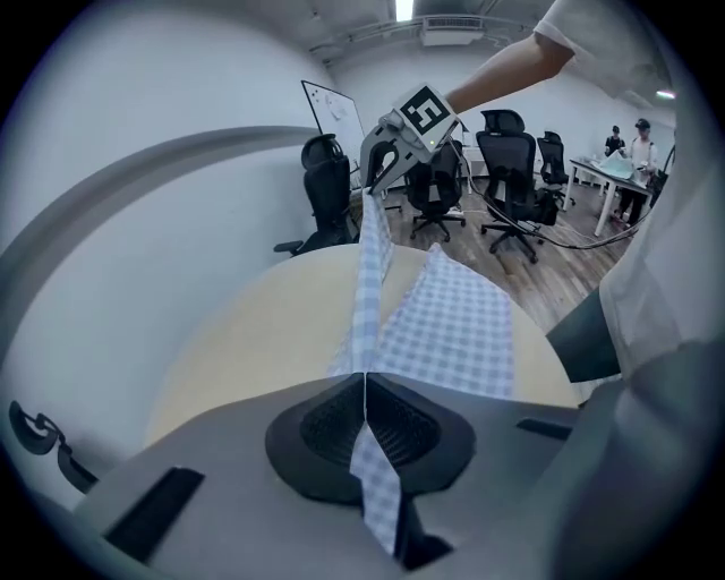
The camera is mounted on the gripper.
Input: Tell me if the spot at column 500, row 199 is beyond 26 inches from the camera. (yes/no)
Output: Yes.
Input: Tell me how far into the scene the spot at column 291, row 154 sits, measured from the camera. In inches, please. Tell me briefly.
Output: Around 57.2 inches.
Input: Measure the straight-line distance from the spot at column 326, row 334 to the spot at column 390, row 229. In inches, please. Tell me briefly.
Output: That's roughly 83.4 inches.
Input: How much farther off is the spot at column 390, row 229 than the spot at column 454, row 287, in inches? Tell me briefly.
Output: 74.6 inches behind.
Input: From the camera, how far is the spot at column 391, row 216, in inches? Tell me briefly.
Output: 97.7 inches or so.
